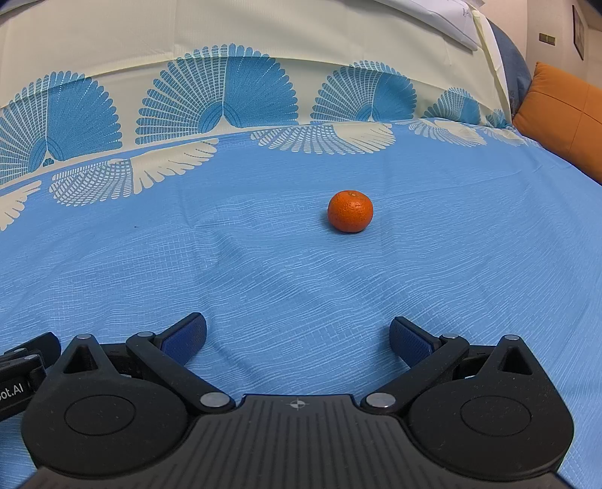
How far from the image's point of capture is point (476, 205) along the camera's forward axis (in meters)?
0.267

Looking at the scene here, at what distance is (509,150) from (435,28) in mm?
356

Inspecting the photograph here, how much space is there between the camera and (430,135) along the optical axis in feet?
1.540

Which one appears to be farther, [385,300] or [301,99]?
[301,99]

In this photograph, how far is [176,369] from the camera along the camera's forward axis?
0.070 m

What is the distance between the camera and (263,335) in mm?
141

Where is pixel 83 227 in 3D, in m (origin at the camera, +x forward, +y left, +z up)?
(0.217, 0.213, 0.025)

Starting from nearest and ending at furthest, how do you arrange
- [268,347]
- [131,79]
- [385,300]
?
[268,347], [385,300], [131,79]

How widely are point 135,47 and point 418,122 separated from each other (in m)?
0.559

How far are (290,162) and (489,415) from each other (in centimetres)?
31.9

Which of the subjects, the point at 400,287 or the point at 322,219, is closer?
the point at 400,287

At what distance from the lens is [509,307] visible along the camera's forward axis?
0.156 m

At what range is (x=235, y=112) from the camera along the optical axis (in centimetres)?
41.5

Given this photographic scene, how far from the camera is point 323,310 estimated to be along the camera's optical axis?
0.155 meters

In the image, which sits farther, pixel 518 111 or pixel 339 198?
pixel 518 111

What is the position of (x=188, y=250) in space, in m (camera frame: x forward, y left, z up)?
(0.195, 0.081, 0.001)

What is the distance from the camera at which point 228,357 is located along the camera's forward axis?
130 mm

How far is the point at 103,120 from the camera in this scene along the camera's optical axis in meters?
0.320

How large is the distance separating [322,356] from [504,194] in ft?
1.112

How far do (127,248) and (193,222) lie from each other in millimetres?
60

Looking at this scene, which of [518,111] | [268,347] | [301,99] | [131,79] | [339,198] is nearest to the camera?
[268,347]

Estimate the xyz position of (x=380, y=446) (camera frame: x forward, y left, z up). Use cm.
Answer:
(4.2, -1.5, -3.7)

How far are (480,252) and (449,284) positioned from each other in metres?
0.064
